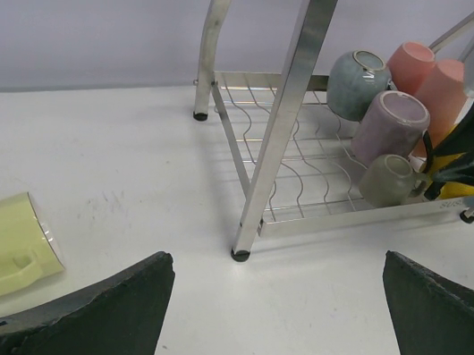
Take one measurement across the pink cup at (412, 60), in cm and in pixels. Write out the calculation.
Real size: about 7.6 cm
Opposite edges: (396, 84), (423, 46)
Apparent size = sqrt((423 - 396)^2 + (84 - 46)^2) = 47 px
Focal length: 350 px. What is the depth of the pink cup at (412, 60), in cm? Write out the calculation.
Distance from the camera = focal length * real size / apparent size = 350 * 7.6 / 47 = 56.6 cm
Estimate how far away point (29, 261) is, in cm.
30.3
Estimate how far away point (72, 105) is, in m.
0.52
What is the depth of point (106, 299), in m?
0.09
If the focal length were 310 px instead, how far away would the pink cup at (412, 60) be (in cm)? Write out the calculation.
Distance from the camera = focal length * real size / apparent size = 310 * 7.6 / 47 = 50.1 cm
